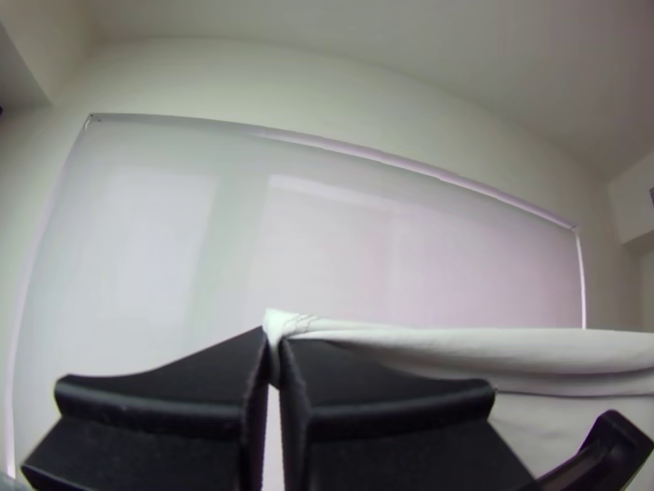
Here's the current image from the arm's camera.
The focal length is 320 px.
> I'm trying to tell which is farther from the camera, pixel (366, 56) or pixel (147, 138). Reply in plain English.
The more distant is pixel (366, 56).
> Can you tell how far pixel (244, 123) is from the camera? In centimeters, please. Reply in plain English.
Somewhere near 76.5 cm.
> does pixel (104, 190) sit further than 90 cm away from the lens
no
